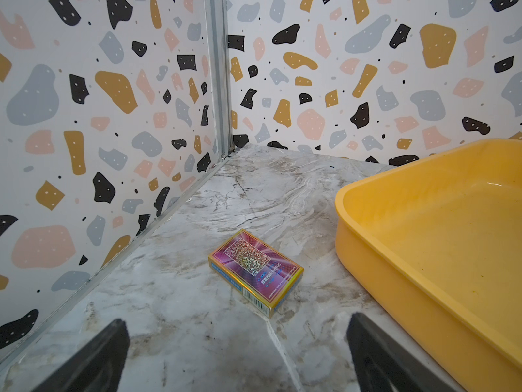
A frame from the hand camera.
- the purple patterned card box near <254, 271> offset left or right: Right: 0.9 inches.
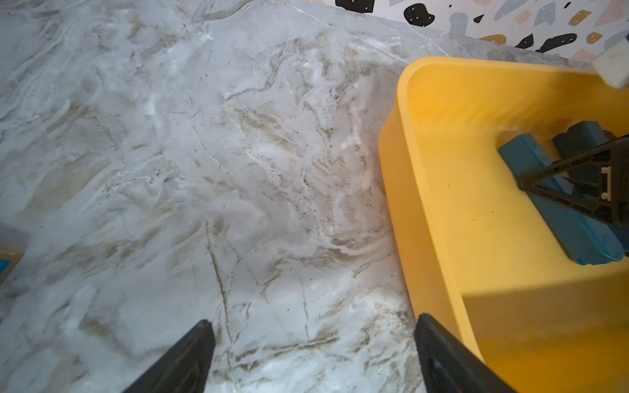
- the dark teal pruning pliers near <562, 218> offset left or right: Right: 9.9 inches.
